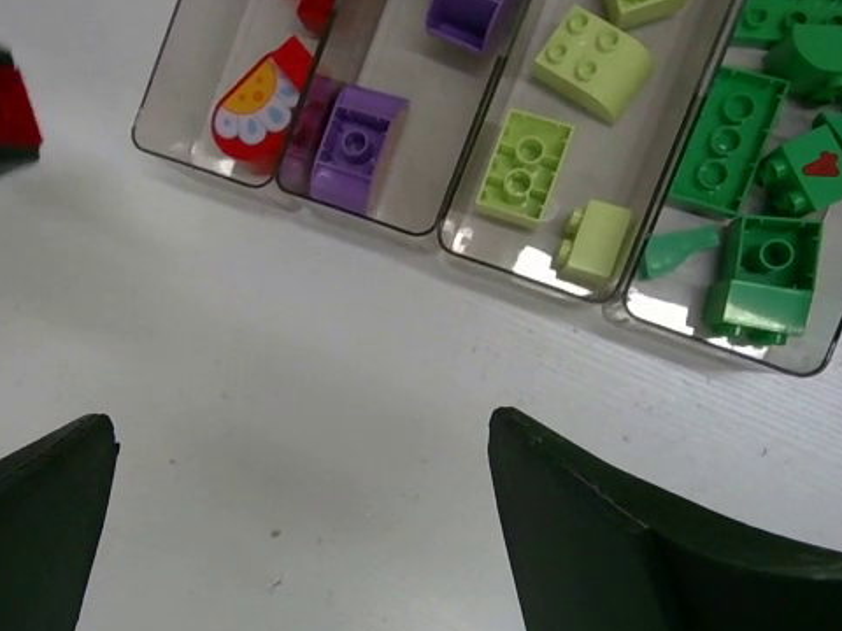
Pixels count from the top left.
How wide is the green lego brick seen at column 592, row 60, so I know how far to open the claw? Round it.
2 inches
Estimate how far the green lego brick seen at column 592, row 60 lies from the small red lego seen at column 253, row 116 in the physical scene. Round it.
6 inches
